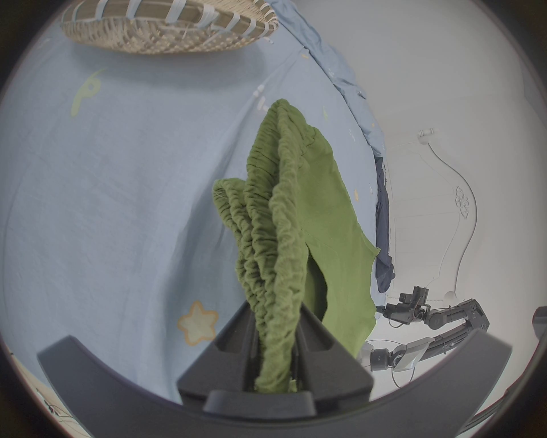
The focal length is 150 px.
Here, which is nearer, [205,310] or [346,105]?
[205,310]

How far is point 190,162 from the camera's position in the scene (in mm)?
102

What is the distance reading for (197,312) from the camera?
0.317 ft

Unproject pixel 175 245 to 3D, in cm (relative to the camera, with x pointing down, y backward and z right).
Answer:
(1.9, -9.1, -6.9)

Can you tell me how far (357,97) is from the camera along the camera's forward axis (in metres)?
0.508

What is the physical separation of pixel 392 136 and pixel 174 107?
1691 mm

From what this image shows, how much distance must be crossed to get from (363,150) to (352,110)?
208 millimetres

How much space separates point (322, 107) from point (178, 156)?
14.24 inches

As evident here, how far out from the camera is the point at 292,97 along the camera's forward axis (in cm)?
21.1

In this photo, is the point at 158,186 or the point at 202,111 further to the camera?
the point at 202,111

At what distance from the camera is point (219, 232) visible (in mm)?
117

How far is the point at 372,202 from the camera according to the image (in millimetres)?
520

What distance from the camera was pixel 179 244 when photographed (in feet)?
0.308

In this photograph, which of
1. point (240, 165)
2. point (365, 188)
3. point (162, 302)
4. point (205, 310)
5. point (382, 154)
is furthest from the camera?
point (382, 154)

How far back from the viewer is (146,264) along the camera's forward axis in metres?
0.077

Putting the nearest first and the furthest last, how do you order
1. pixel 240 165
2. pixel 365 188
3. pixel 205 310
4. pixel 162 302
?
pixel 162 302
pixel 205 310
pixel 240 165
pixel 365 188

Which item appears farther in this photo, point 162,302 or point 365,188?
point 365,188

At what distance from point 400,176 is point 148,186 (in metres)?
1.397

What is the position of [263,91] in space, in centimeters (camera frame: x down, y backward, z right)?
(-17.4, -16.3, -1.4)

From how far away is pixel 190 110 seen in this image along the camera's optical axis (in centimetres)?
10.1

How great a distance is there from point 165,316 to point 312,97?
43.0 centimetres

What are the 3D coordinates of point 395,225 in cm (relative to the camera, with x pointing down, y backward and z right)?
(4.2, -84.3, 84.8)

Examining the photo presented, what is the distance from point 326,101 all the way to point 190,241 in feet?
1.501
